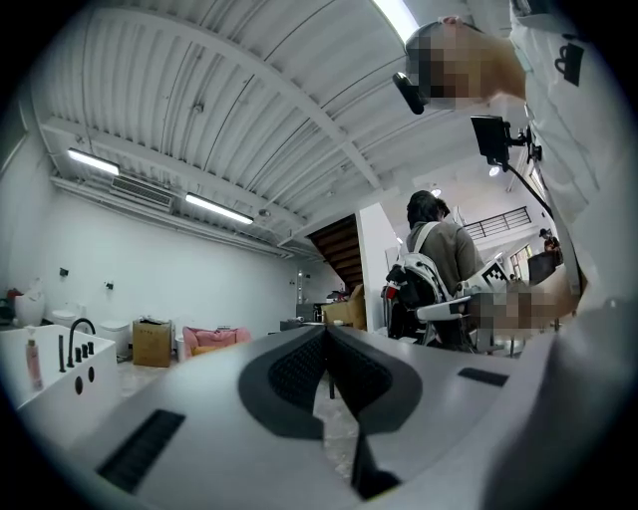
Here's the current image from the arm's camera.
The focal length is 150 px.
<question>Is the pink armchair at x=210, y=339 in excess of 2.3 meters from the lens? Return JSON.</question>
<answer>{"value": false}</answer>
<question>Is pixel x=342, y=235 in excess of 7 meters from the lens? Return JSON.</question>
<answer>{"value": false}</answer>
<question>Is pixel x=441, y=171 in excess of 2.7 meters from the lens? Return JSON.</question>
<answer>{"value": false}</answer>
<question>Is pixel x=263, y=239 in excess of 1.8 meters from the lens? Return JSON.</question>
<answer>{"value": true}</answer>
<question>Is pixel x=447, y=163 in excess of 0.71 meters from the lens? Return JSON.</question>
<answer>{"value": true}</answer>
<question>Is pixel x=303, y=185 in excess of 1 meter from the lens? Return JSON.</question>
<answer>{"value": true}</answer>
